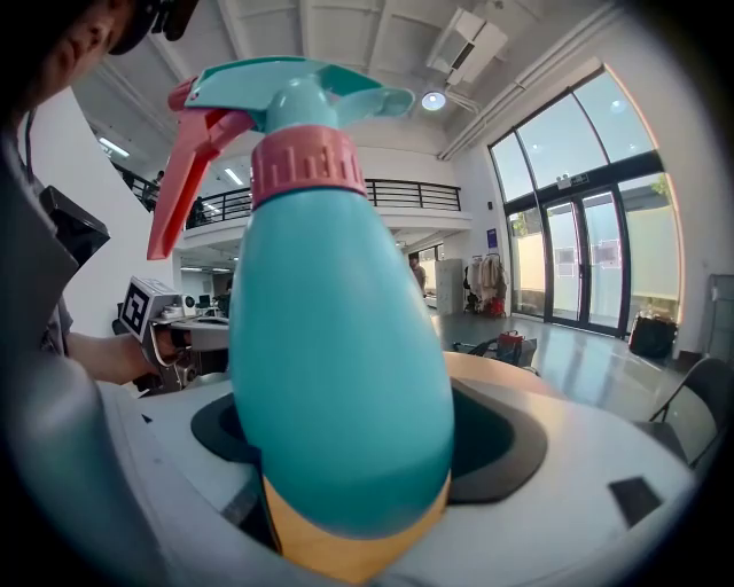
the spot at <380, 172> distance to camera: 12.4 feet
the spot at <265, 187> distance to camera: 0.3 feet
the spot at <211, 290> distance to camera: 24.1 feet
